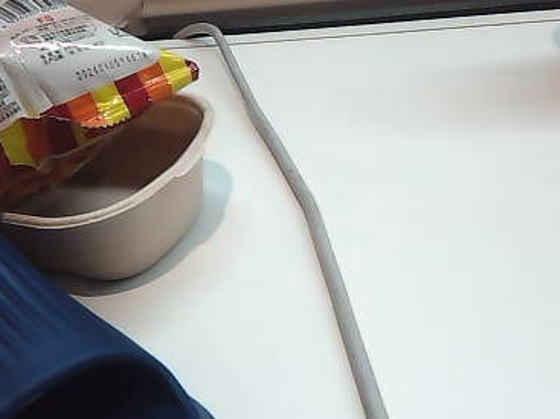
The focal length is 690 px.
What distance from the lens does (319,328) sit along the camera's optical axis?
27.5 centimetres

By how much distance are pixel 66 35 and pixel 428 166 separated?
0.589ft

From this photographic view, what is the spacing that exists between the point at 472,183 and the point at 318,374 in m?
0.130

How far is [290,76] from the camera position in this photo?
463mm

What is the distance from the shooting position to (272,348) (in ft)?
0.891

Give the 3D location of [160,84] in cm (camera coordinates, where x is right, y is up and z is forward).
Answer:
(-5.2, 5.5, 31.0)

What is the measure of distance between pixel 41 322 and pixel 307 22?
371 mm

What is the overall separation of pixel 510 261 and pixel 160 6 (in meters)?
0.448

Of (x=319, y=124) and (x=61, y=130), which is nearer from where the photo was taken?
(x=61, y=130)

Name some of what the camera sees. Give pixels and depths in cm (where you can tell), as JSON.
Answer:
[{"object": "box", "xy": [147, 194], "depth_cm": 29.1}, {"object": "grey cable", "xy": [336, 281]}]

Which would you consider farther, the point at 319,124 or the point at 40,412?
the point at 319,124

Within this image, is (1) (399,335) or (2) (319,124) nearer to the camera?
(1) (399,335)

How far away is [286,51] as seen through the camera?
49.7cm

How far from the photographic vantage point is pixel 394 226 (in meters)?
0.315

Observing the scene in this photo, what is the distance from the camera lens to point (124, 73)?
0.998 ft

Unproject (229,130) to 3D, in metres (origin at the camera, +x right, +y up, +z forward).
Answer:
(-0.030, 0.048, 0.421)

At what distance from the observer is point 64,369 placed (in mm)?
212

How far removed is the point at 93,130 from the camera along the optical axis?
30.3 centimetres
